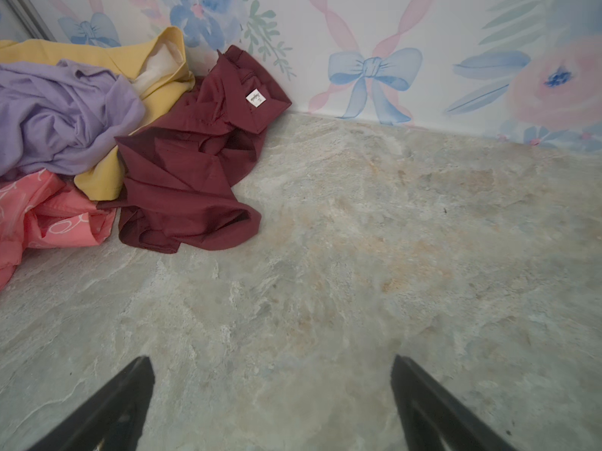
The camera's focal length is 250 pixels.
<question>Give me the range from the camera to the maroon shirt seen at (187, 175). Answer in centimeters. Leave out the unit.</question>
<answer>35.1</answer>
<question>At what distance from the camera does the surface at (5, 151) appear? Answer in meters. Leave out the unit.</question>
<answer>0.304</answer>
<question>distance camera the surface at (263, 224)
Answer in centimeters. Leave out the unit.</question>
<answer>35.9</answer>
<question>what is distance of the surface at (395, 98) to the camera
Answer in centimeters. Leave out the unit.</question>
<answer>46.6</answer>
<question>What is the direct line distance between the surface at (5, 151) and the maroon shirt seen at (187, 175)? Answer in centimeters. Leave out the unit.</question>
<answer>24.7</answer>
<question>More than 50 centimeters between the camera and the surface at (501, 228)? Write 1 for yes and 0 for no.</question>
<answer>0</answer>
